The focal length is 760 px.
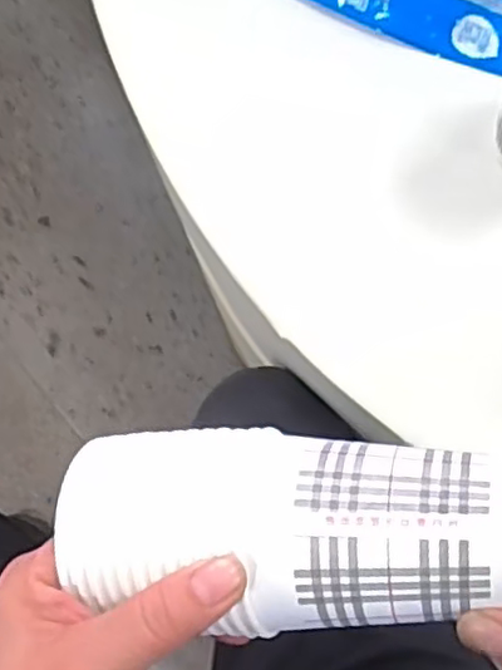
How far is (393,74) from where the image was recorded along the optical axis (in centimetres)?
55.0

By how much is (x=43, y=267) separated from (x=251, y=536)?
0.972m

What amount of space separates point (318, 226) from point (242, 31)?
0.135m

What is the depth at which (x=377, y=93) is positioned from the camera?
551 millimetres

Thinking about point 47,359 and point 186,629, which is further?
point 47,359

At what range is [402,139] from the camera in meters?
0.545

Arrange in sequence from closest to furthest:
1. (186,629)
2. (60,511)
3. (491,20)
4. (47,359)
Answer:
(186,629) < (60,511) < (491,20) < (47,359)

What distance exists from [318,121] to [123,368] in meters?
0.592

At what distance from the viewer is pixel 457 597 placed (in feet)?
0.723

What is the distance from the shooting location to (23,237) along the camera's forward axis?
3.813ft

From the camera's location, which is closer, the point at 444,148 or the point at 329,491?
the point at 329,491

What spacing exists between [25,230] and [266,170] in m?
0.701

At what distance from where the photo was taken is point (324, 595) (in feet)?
0.748

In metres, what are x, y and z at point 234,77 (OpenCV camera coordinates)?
(-0.010, -0.165, 0.557)

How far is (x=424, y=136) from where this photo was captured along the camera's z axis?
1.776 feet

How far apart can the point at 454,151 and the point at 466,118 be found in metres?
0.021

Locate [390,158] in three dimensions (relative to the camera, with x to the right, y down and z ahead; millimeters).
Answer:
(96, -113, 545)

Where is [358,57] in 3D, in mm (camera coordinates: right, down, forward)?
(73, -178, 555)

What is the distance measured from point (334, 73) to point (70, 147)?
0.647 m

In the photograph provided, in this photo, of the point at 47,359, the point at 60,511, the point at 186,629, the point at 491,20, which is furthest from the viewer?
the point at 47,359

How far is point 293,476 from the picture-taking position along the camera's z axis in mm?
238

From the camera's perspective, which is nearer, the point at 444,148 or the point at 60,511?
the point at 60,511

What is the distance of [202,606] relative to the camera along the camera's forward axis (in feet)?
0.724
